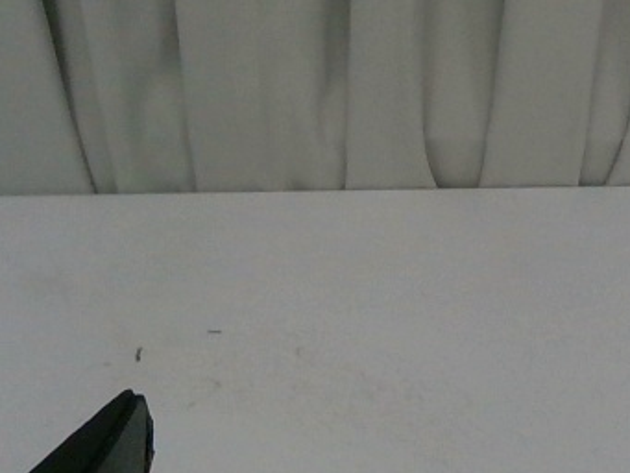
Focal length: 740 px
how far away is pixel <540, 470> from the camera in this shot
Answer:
Approximately 0.41 metres.
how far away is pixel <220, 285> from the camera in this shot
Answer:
Approximately 0.59 metres.
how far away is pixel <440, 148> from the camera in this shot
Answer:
Approximately 0.65 metres.
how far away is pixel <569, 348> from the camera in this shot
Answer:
Approximately 0.50 metres.
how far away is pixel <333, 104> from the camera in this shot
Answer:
Approximately 0.62 metres.
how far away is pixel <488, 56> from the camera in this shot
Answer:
Approximately 0.60 metres.
